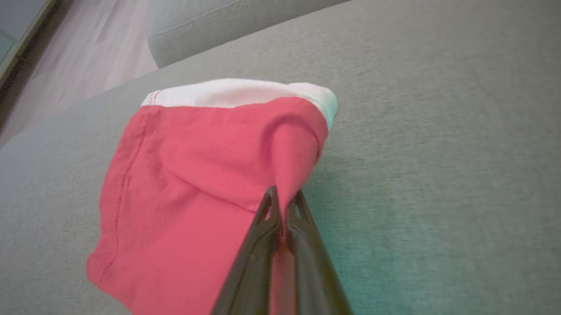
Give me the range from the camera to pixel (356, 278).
That's 13.5 centimeters.
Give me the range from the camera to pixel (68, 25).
That's 175.6 centimeters.
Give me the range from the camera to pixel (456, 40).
That's 17.7 centimeters.
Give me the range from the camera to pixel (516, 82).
That's 14.9 centimeters.
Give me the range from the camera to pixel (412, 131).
That's 15.6 centimeters.
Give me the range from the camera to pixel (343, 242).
That's 14.3 centimeters.
